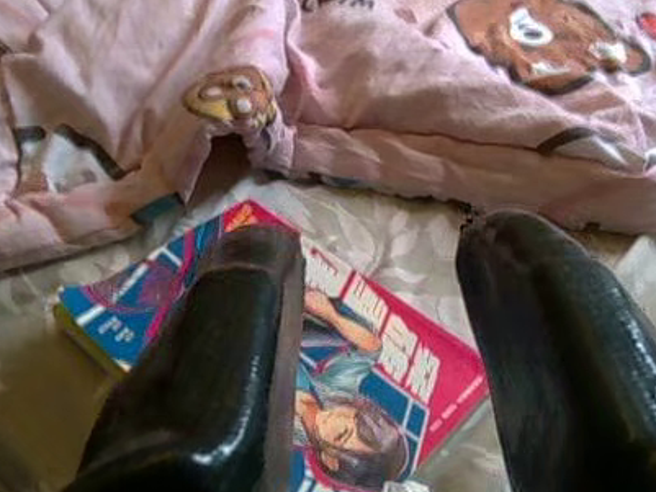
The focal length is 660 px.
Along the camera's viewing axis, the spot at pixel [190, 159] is 43 centimeters out.
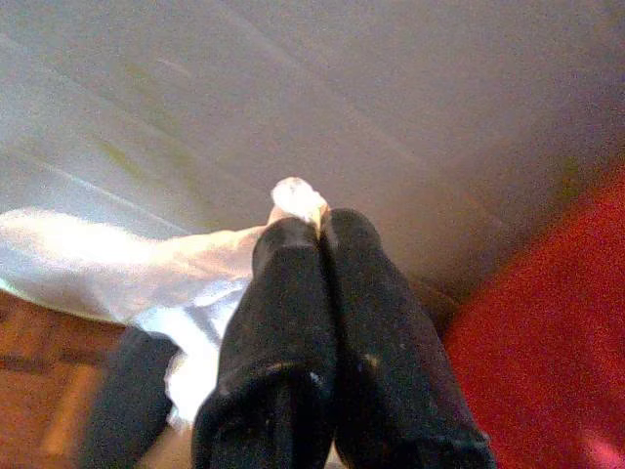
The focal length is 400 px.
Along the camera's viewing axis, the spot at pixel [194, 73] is 20 centimeters out.
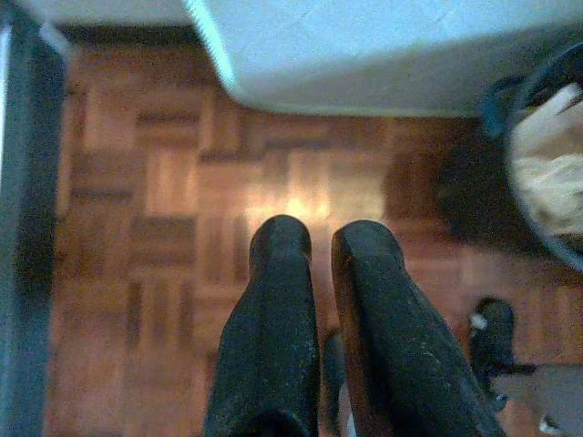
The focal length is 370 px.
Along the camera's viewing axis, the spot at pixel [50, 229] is 62 centimeters out.
